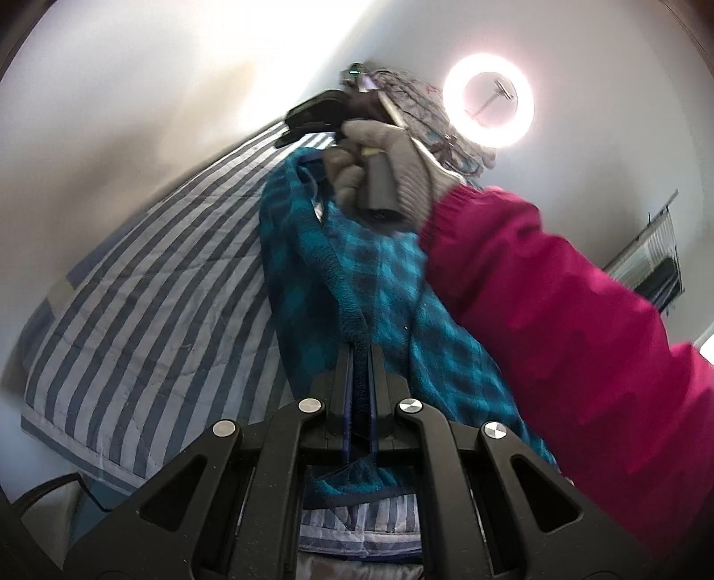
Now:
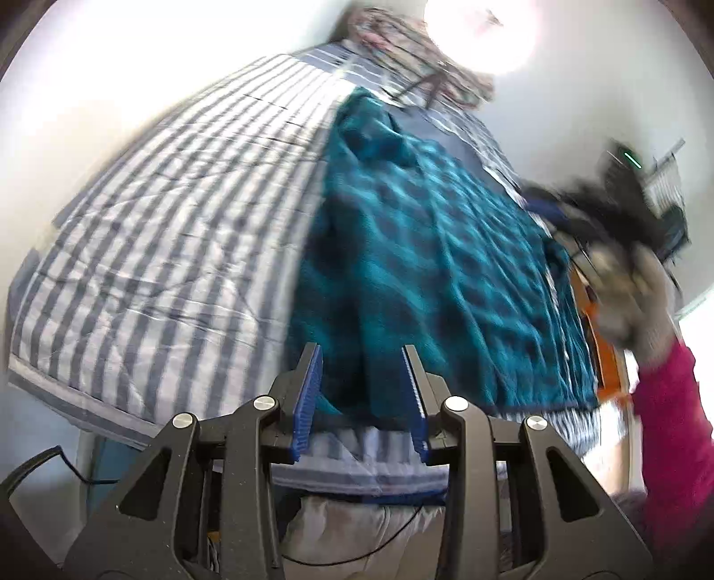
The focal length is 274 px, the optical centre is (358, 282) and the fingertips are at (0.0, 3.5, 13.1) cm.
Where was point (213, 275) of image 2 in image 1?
[225, 365]
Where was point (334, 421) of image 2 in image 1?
[332, 500]
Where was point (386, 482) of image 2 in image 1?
[373, 547]
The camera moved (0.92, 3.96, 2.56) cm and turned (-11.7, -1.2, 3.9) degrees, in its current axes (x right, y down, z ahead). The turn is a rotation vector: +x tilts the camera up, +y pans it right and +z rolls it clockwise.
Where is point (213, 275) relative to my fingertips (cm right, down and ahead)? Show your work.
Same point in image 1: (225, 365)
Lens distortion: too large to triangulate
Estimated depth ≈ 19.1 cm
Right of the camera ≈ -11.3 cm
Down from the camera ≈ -0.6 cm
Offset = (right, down, depth) - fingertips = (-11.3, -0.6, 19.1) - (0.0, 3.5, 13.1) = (-11.3, -4.1, 6.0) cm
Would closing now pinch that exact spot? no
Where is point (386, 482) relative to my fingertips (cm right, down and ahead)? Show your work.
Same point in image 1: (373, 547)
Lens distortion: too large to triangulate
Estimated depth ≈ 17.1 cm
Right of the camera ≈ 2.2 cm
Down from the camera ≈ 15.6 cm
Offset = (right, down, depth) - fingertips = (2.2, 15.6, 17.1) - (0.0, 3.5, 13.1) = (2.2, 12.1, 4.0) cm
Would closing now pinch that exact spot? no
